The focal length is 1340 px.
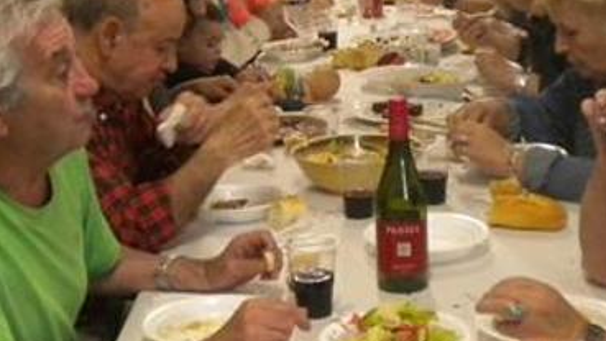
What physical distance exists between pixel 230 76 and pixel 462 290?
6.45 feet

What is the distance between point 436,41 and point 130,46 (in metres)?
2.00

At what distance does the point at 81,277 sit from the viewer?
92.5 inches

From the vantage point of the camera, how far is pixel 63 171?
7.77 feet

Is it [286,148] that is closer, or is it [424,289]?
[424,289]

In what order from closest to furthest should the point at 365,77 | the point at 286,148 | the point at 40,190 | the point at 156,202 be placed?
the point at 40,190
the point at 156,202
the point at 286,148
the point at 365,77

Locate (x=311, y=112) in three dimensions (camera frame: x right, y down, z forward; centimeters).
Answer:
(2, -16, 376)

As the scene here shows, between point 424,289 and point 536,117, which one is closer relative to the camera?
point 424,289

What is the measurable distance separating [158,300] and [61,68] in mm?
494

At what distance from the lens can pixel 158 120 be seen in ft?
10.5

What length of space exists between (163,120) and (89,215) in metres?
0.67

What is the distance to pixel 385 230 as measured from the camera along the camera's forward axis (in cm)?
232

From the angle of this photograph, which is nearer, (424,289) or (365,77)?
(424,289)

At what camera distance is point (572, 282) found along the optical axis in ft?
7.80

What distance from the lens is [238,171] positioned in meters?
3.22

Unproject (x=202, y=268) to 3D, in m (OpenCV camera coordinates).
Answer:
(-0.19, 0.18, 2.50)

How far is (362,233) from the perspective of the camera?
8.80 ft

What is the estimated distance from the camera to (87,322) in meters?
2.66

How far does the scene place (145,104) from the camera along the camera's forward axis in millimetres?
3220

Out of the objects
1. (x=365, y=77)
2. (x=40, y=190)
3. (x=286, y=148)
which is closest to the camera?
(x=40, y=190)

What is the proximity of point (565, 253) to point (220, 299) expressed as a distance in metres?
0.68

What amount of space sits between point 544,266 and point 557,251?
0.10m

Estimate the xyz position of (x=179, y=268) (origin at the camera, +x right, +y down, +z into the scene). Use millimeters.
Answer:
(-231, 183, 2524)
